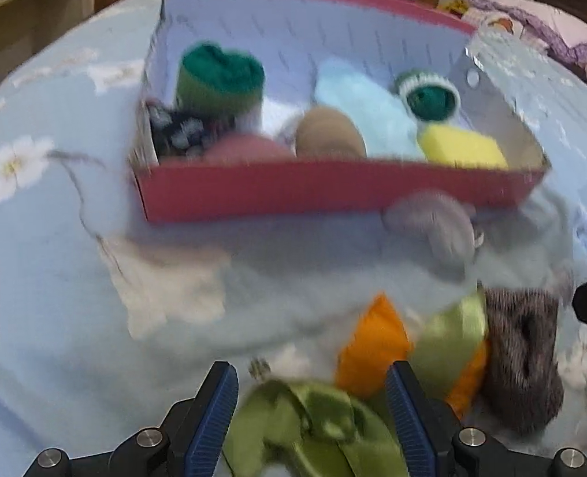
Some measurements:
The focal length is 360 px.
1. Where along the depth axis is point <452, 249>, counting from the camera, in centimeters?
19.1 cm or so.
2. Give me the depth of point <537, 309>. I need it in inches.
It's about 5.1 in away.
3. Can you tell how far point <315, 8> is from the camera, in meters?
0.245 m from the camera.
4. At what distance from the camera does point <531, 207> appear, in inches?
The camera is 9.7 in from point <531, 207>.
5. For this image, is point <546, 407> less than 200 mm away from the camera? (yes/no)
yes
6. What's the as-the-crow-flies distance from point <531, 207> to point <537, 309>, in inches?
It comes to 6.2 in.
